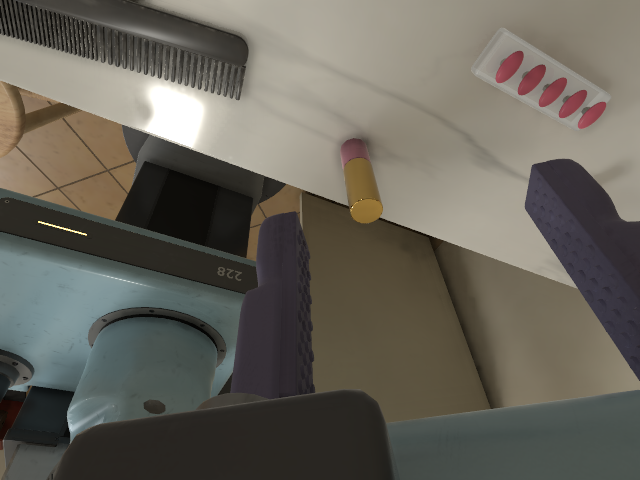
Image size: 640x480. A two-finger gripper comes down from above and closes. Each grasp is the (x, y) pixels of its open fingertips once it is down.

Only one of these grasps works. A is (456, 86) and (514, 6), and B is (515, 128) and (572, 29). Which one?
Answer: B

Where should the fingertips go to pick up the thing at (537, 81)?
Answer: [[512, 115], [572, 44]]

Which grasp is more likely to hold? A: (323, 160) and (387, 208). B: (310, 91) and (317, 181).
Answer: A

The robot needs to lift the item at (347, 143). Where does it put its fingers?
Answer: [[329, 189], [392, 174]]

